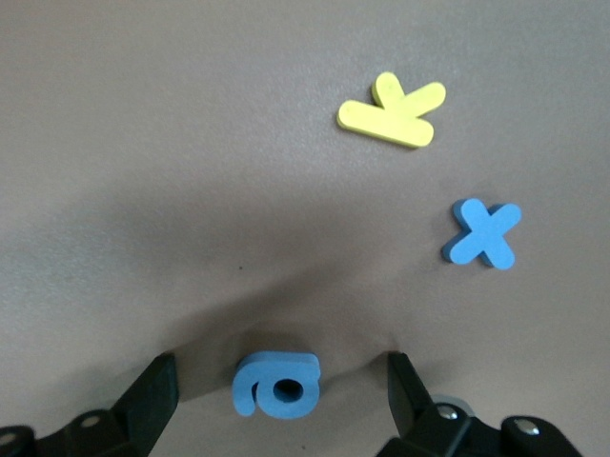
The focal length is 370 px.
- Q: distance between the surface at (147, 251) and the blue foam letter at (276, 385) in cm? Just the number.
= 7.1
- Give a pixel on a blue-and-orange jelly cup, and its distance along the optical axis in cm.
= not in view
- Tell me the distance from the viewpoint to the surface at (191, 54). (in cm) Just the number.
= 12.7
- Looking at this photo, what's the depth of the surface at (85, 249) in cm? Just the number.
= 13.5
